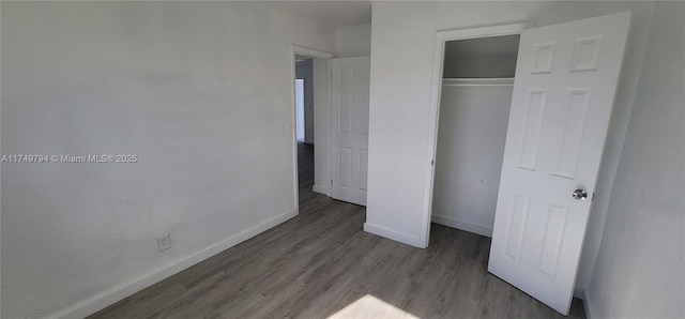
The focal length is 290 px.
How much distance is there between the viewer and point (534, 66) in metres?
2.02

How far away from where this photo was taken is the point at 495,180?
3.04 metres

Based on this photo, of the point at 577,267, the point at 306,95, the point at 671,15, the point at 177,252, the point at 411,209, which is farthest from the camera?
the point at 306,95

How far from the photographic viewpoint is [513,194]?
88.7 inches

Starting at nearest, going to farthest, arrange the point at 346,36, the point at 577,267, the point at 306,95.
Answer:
the point at 577,267 → the point at 346,36 → the point at 306,95

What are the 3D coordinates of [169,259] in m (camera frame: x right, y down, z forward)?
(-1.43, 0.83, 2.40)

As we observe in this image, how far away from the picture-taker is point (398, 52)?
2699 mm

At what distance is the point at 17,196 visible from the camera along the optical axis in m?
1.63

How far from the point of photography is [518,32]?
2174 millimetres

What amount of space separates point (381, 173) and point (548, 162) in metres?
1.45

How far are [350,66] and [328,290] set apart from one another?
102 inches

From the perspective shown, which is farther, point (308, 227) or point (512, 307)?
point (308, 227)

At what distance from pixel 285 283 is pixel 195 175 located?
118 centimetres

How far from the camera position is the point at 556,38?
6.20ft

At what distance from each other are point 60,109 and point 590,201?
10.8 feet

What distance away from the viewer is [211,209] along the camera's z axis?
2.66 meters

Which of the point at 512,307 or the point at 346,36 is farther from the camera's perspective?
the point at 346,36

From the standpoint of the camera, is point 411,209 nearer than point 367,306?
No

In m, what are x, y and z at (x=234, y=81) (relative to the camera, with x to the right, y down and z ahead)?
(-0.99, -0.72, 2.69)

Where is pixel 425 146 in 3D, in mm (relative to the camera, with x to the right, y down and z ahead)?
(771, -124, 2705)

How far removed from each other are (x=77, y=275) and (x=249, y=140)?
63.0 inches

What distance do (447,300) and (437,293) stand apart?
0.09 metres

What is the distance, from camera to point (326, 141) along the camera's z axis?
4.15m
